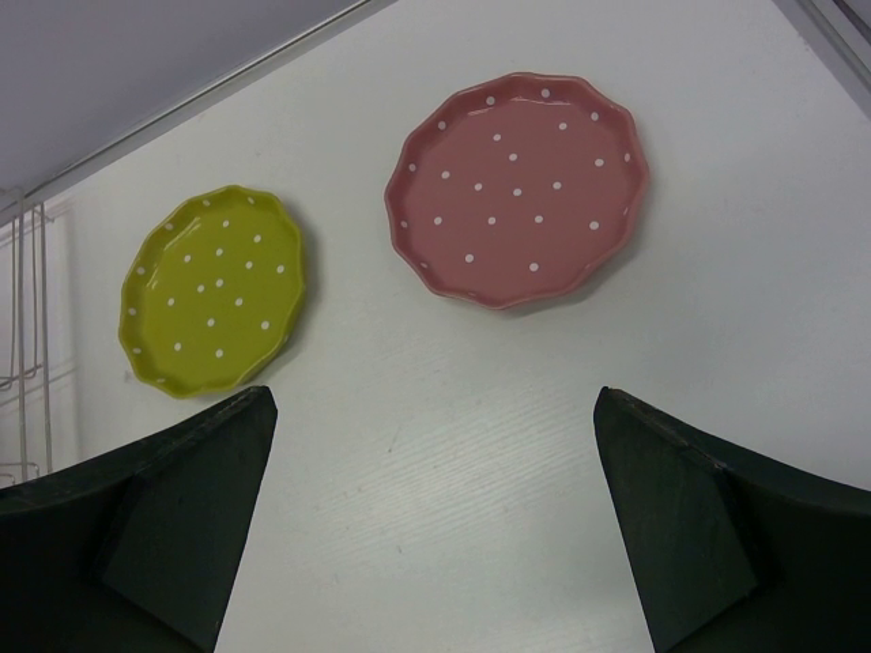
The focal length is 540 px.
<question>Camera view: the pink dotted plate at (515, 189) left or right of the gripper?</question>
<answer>right</answer>
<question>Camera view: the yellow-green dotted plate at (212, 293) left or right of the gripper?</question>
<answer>left</answer>
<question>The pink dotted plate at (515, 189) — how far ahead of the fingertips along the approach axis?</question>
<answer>26.5 cm</answer>
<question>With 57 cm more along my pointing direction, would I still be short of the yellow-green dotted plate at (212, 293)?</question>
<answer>nope</answer>
